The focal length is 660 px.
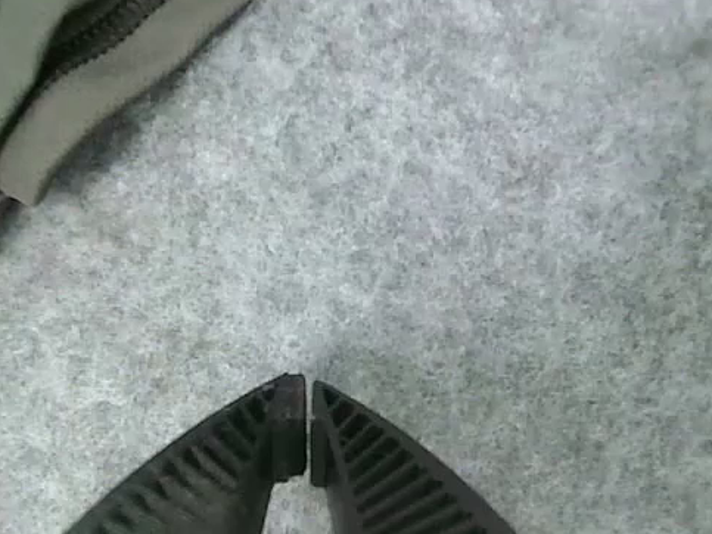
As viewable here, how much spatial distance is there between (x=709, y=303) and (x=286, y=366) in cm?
8.7

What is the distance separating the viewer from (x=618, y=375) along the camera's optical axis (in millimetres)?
135

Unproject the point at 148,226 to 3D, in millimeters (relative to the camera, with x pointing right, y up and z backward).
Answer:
(-43, 8, -139)

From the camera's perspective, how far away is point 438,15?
143 millimetres

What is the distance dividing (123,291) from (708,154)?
0.408 ft

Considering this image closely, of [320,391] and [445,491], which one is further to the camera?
[320,391]

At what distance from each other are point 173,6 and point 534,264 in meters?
0.092

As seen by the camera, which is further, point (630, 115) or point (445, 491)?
point (630, 115)

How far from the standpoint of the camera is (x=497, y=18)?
14.3cm

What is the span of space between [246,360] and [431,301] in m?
0.040

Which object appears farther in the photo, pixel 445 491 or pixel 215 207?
pixel 215 207

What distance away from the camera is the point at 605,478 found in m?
0.133

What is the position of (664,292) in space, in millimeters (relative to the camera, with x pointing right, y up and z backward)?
(63, -5, -136)

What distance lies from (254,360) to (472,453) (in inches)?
1.90

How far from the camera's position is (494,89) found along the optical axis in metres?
0.141

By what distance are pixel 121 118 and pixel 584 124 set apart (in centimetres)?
9.7

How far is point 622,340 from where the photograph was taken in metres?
0.135

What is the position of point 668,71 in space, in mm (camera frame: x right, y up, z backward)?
(65, 41, -141)

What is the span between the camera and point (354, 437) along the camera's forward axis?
0.111 metres

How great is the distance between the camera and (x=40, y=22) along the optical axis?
128 mm

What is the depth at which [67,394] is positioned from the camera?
0.135m
